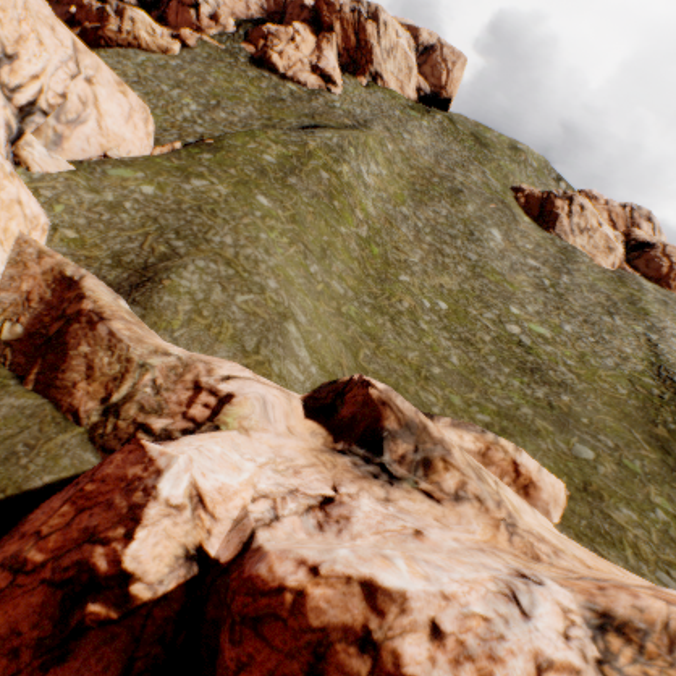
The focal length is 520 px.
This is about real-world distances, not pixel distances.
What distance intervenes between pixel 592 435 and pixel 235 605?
2510 centimetres

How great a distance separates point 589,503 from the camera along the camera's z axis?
2304 centimetres

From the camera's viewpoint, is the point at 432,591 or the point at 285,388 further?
the point at 285,388

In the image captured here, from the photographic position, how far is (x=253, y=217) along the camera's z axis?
101 ft

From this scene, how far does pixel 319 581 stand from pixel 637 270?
64.5 m

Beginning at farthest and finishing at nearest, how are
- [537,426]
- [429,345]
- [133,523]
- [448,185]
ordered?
1. [448,185]
2. [429,345]
3. [537,426]
4. [133,523]

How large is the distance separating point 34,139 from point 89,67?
7149mm

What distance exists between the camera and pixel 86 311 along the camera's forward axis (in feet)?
62.1

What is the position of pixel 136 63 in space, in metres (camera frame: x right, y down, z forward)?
(-21.70, -29.86, 58.18)

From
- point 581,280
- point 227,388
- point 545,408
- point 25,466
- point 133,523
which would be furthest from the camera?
point 581,280

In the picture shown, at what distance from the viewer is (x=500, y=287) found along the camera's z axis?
43.4 m

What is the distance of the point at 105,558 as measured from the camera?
35.2 feet

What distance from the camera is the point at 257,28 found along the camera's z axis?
240 feet

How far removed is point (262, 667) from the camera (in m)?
8.63

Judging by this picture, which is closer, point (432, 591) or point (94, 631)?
point (432, 591)

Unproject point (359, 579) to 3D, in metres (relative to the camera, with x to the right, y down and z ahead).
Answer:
(0.40, 4.16, 8.88)

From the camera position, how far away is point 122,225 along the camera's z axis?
26.5 meters

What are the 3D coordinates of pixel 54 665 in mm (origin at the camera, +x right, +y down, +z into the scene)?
(-5229, 6081, 9954)

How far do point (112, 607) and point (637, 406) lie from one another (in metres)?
33.0

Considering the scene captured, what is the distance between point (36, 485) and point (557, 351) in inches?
1296

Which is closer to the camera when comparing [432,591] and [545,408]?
[432,591]

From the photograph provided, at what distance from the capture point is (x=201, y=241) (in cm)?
2670

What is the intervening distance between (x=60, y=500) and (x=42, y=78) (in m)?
21.8
